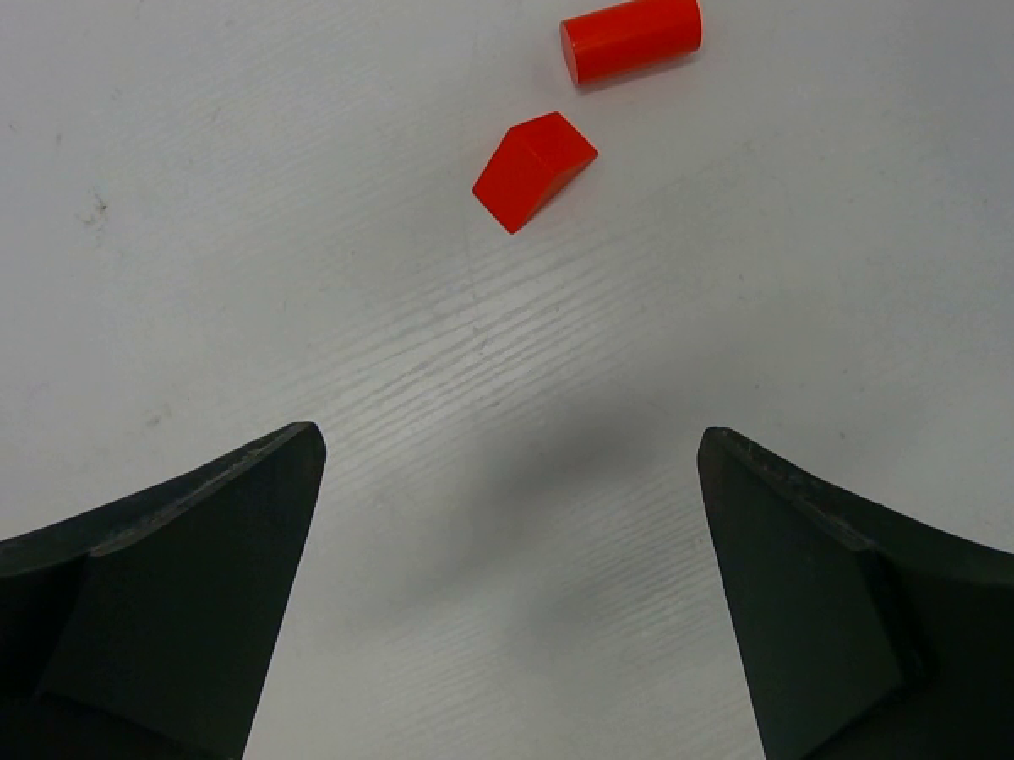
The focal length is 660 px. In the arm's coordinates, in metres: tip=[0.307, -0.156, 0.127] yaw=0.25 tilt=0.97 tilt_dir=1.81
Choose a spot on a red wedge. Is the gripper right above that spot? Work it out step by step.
Red wedge: pixel (534, 169)
Where the gripper would land: (520, 432)
Gap right in the image ≈ 0.006 m
Gap up in the image ≈ 0.097 m
Image right, in the arm's axes = (cos(yaw), sin(yaw)) = (cos(0.25), sin(0.25)) = (0.969, 0.247)
Image up, in the arm's axes = (-sin(yaw), cos(yaw)) = (-0.247, 0.969)
Move = gap right × image right + gap up × image up = 0.006 × (0.969, 0.247) + 0.097 × (-0.247, 0.969) = (-0.018, 0.095) m
New position = tip + move = (0.307, -0.156) + (-0.018, 0.095) = (0.289, -0.061) m
Distance to move = √((-0.018)² + 0.095²) = 0.097 m
Lined up (within 0.02 m)? 0.097 ≥ 0.02, so no
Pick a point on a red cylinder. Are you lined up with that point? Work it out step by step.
Red cylinder: pixel (631, 34)
Where the gripper would land: (520, 432)
Gap right in the image ≈ 0.042 m
Gap up in the image ≈ 0.148 m
Image right, in the arm's axes = (cos(yaw), sin(yaw)) = (cos(0.25), sin(0.25)) = (0.969, 0.247)
Image up, in the arm's axes = (-sin(yaw), cos(yaw)) = (-0.247, 0.969)
Move = gap right × image right + gap up × image up = 0.042 × (0.969, 0.247) + 0.148 × (-0.247, 0.969) = (0.004, 0.154) m
New position = tip + move = (0.307, -0.156) + (0.004, 0.154) = (0.311, -0.002) m
Distance to move = √(0.004² + 0.154²) = 0.154 m
Lined up (within 0.02 m)? 0.154 ≥ 0.02, so no
